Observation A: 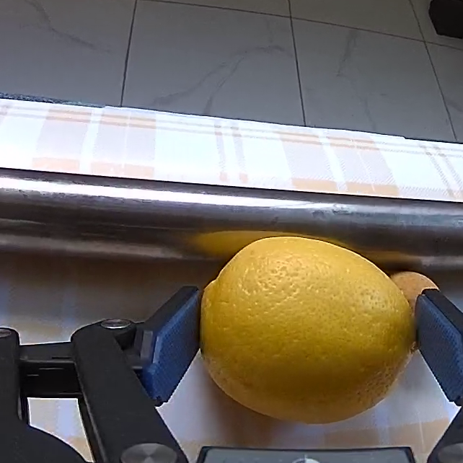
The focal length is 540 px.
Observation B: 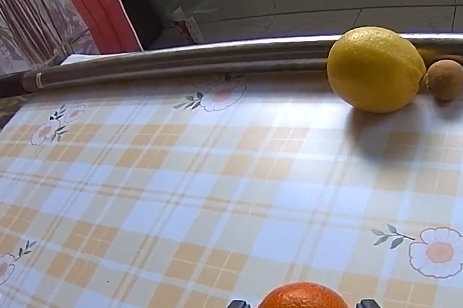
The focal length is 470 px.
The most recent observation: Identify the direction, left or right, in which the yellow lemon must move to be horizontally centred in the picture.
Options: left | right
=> left
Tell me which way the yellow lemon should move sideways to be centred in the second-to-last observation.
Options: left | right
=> left
